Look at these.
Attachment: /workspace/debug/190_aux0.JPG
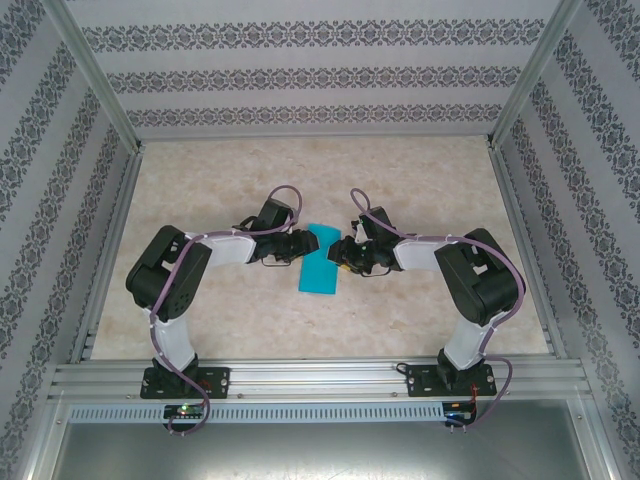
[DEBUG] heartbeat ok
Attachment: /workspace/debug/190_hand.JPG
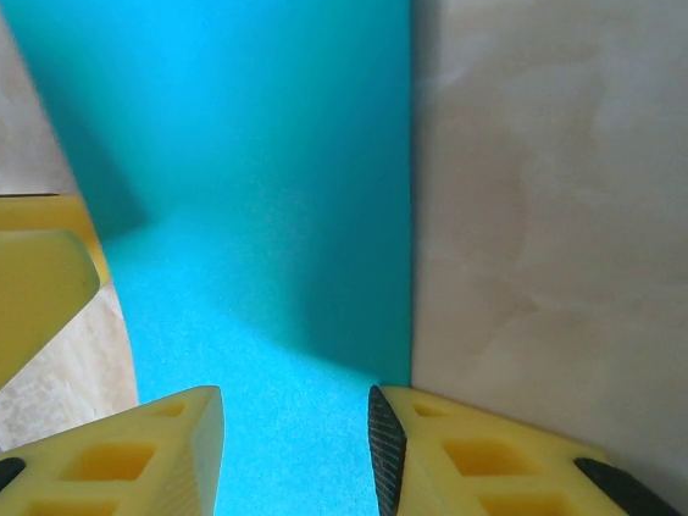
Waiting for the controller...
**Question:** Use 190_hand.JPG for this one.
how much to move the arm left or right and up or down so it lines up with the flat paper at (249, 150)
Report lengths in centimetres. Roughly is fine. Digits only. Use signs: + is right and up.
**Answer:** [-1, 4]

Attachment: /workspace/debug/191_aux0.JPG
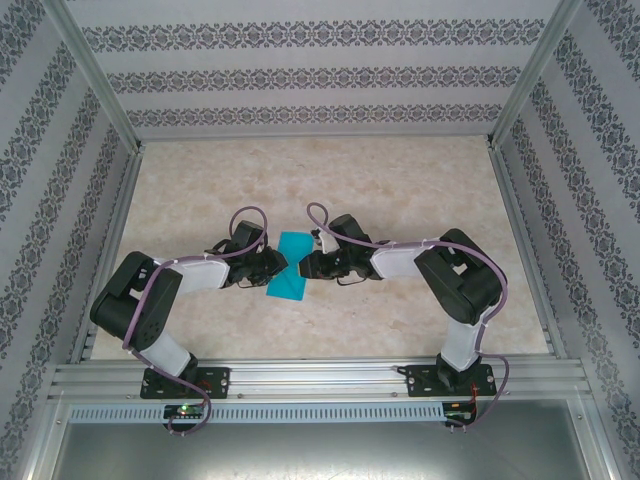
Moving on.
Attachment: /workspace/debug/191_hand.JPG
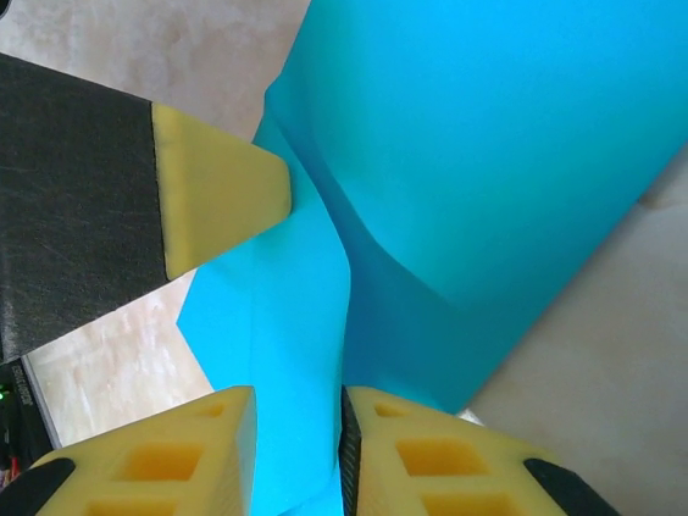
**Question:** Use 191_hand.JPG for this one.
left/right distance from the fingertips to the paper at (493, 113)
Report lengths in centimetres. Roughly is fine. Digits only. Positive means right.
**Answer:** 4

